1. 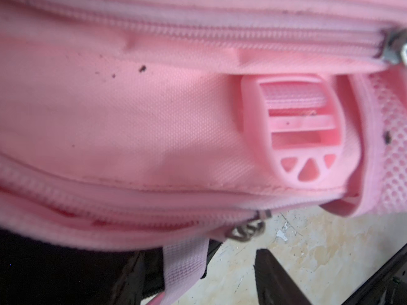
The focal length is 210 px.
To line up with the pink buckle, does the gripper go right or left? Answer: Right
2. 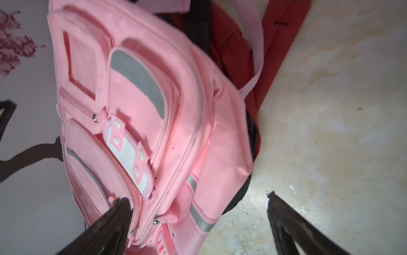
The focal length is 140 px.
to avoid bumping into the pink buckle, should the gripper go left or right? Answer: Right
